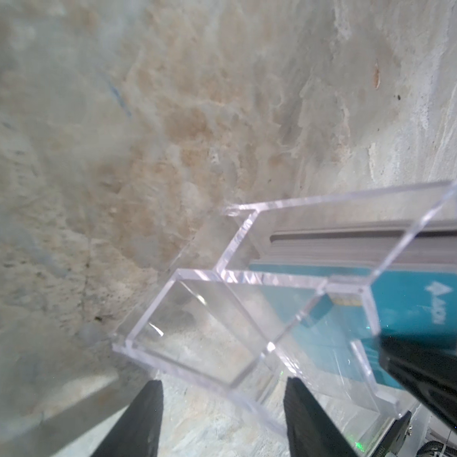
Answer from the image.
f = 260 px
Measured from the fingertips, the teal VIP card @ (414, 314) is 6.9 cm away.
